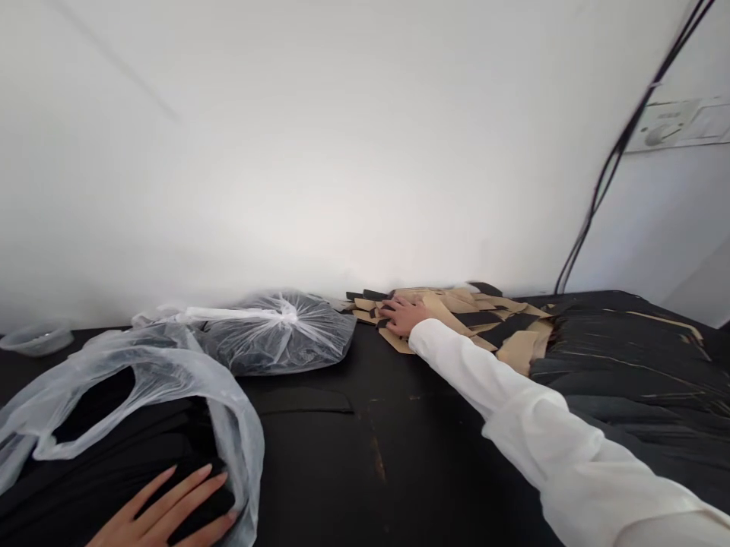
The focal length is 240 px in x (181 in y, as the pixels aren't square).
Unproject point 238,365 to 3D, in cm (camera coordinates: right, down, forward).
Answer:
(-23.2, 22.4, 40.6)

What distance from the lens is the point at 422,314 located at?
0.54 metres

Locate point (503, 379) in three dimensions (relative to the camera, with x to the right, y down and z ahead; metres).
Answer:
(0.151, 0.159, 0.308)

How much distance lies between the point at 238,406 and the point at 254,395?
99mm

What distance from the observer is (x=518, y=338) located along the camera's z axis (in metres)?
0.53

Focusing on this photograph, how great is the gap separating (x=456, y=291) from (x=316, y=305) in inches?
14.09

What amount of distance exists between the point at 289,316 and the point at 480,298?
46.1cm

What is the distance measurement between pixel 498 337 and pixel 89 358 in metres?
0.70

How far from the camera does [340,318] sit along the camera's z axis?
497 mm

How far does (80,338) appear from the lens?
532 mm

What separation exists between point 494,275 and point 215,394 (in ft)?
2.31

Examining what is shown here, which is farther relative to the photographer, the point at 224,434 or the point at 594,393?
the point at 594,393

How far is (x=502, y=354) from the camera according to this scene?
503 mm

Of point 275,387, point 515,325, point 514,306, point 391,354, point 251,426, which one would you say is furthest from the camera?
point 514,306

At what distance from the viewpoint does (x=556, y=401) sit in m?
0.28

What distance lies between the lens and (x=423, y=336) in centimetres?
46.4

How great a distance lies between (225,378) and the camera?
0.33m

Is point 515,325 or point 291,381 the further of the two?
point 515,325

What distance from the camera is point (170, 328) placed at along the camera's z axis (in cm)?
42.8

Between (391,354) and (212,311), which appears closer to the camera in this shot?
(212,311)

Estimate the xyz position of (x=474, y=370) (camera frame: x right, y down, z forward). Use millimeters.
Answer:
(132, 163, 337)

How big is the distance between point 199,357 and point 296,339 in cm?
16.3

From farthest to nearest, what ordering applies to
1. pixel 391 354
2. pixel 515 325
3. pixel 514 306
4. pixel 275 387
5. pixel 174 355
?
pixel 514 306
pixel 515 325
pixel 391 354
pixel 275 387
pixel 174 355
